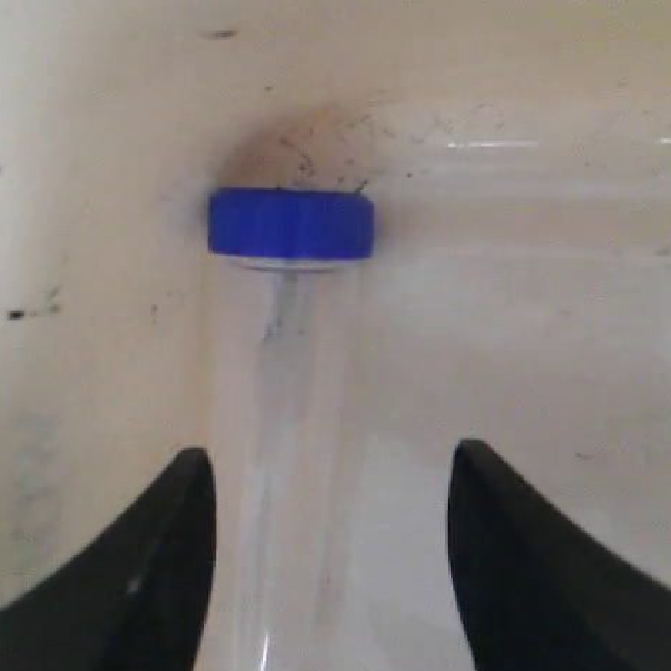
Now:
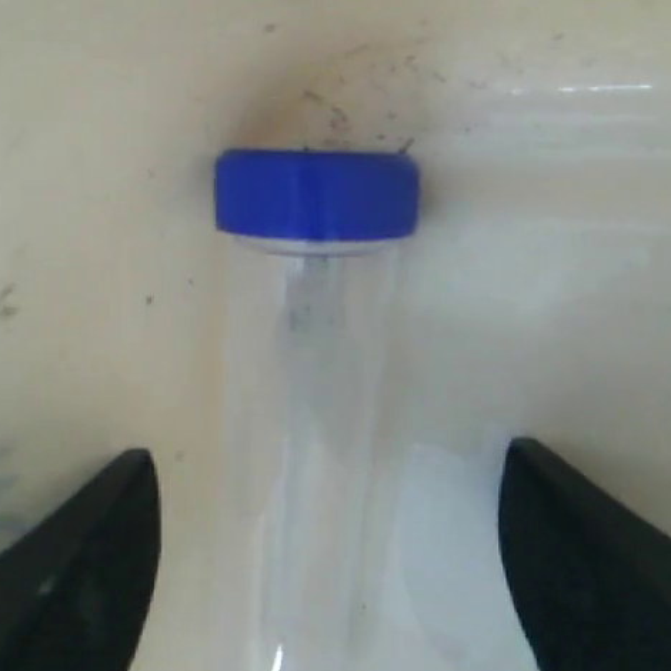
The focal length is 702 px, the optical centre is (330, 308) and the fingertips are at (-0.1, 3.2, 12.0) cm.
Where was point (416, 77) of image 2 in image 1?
[369, 132]
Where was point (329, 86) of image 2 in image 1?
[300, 136]
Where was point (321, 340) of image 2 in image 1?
[293, 345]
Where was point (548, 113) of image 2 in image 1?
[473, 163]
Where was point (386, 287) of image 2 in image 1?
[347, 302]
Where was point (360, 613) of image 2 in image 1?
[325, 588]
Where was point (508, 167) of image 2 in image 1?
[441, 205]
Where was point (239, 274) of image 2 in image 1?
[223, 289]
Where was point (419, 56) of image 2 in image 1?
[373, 115]
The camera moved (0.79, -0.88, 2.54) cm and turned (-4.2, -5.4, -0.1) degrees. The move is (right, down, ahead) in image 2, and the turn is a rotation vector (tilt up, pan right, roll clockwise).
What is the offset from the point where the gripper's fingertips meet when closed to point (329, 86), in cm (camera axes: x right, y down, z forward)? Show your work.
Match in image 1: (300, 136)
Lens distortion: small
With the camera's turn undone = (300, 136) rotated by (4.2, 5.4, 0.1) degrees = (367, 80)
Parallax in x = 367 − 329 = 38 px
Pixels from centre = 367 − 330 = 37 px
Depth = (focal length × move right − pixels from centre × move ahead) / parallax = (702 × 0.79 − 37 × 2.54) / 38 = (554.58 − 93.98) / 38 = 460.6 / 38 = 12.1 cm
Right of the camera = (x − centre x) × depth / focal length = (329 − 330) × 12.1 / 702 = 0.0 cm
Down from the camera = (y − centre y) × depth / focal length = (86 − 308) × 12.1 / 702 = -3.8 cm
From the fingertips = (right, down, depth) − fingertips = (0.0, -3.8, 12.1) − (-0.1, 3.2, 12.0) = (0.1, -7.0, 0.1) cm
Between the fingers? no
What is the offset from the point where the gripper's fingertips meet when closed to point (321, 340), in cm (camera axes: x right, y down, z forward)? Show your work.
Match in image 1: (293, 345)
Lens distortion: small
With the camera's turn undone = (293, 345) rotated by (4.2, 5.4, 0.1) degrees = (359, 293)
Parallax in y = 293 − 340 = -47 px
Pixels from centre = 293 − 308 = -15 px
Depth = (focal length × move down − pixels from centre × move ahead) / parallax = (702 × (-0.88) − (-15) × 2.54) / (-47) = (-617.76 − (-38.1)) / (-47) = -579.66 / (-47) = 12.3 cm
Right of the camera = (x − centre x) × depth / focal length = (321 − 330) × 12.3 / 702 = -0.2 cm
Down from the camera = (y − centre y) × depth / focal length = (340 − 308) × 12.3 / 702 = 0.6 cm
From the fingertips = (right, down, depth) − fingertips = (-0.2, 0.6, 12.3) − (-0.1, 3.2, 12.0) = (-0.1, -2.6, 0.3) cm
Between the fingers? no
